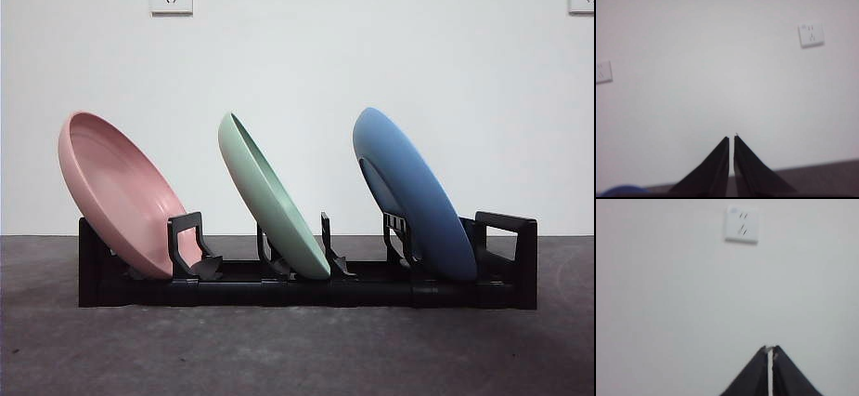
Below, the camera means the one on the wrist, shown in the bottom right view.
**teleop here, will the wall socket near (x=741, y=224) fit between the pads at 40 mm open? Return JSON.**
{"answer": false}

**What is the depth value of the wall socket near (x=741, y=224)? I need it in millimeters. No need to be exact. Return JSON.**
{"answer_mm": 746}

